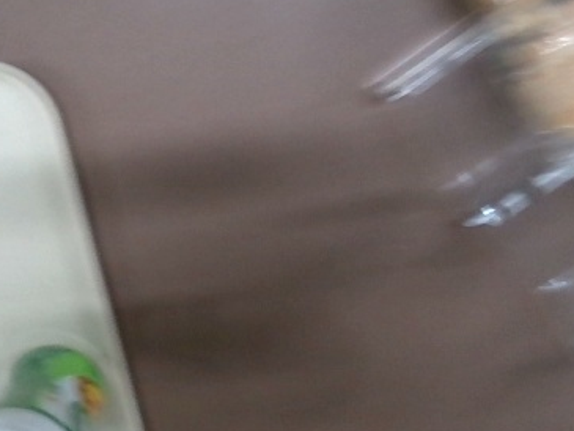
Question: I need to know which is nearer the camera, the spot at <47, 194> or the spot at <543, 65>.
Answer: The spot at <543, 65>.

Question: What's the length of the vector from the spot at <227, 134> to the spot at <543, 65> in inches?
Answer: Approximately 5.4 inches.

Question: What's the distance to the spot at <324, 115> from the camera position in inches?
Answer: Approximately 11.6 inches.

